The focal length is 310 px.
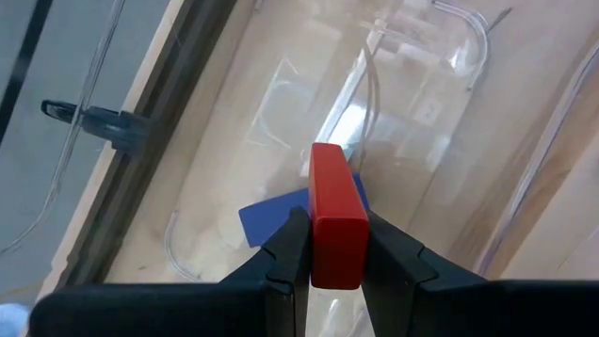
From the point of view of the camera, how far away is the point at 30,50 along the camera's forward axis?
24.5 cm

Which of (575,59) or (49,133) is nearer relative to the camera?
(575,59)

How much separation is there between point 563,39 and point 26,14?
381 millimetres

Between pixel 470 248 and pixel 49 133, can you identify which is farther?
pixel 49 133

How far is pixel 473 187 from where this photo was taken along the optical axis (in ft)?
0.584

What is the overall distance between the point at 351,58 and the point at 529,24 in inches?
3.97

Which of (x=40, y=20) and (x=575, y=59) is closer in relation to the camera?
(x=575, y=59)

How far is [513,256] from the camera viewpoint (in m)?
0.173

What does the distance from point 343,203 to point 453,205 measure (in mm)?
120

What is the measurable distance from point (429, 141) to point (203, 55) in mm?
162

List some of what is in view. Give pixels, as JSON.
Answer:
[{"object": "clear bin", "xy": [394, 111]}]

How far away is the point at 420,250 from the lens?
0.072m

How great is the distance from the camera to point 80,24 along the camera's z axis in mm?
233

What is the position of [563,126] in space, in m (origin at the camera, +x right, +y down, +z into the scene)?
(0.148, -0.023, 0.168)

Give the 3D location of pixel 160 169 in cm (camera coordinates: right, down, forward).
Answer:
(-10.2, 0.1, 22.5)

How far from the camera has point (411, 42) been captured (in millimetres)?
186

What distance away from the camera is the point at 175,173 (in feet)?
0.729

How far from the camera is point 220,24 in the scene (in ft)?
0.701
